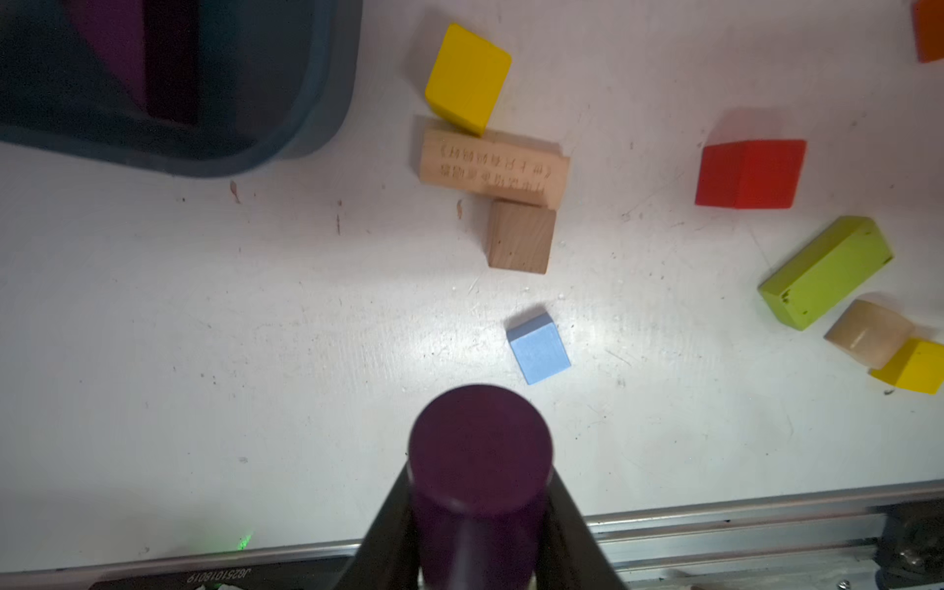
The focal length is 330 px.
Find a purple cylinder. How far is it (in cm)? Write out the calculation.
Pixel: (480, 437)
Endpoints: (411, 487), (546, 487)
Span in pixels = 546 - 411 = 135 px
True span ≈ 2.5 cm
Depth = focal length · true span / span in pixels = 330 · 2.5 / 135 = 6.1 cm
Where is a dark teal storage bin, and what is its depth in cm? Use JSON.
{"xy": [277, 47], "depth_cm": 16.0}
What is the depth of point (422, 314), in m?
0.20
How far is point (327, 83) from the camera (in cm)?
11.1
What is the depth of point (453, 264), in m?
0.19
